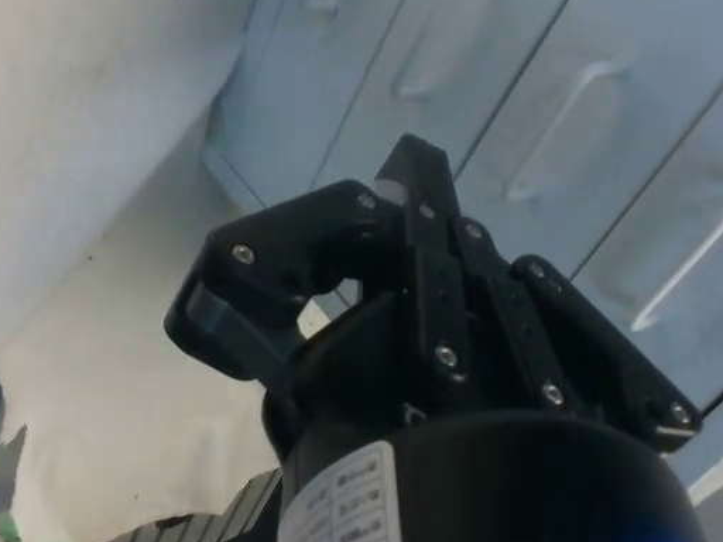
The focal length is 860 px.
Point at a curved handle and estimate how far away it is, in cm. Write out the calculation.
Pixel: (453, 26)
Edges: (425, 21), (473, 44)
Size in pixels = √((473 - 425)² + (44 - 21)²) = 53 px
True size ≈ 2.5 cm
Depth = focal length · true size / size in pixels = 860 · 2.5 / 53 = 40.6 cm
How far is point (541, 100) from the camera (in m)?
0.371
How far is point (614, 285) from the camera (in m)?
0.359
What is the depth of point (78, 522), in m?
0.853
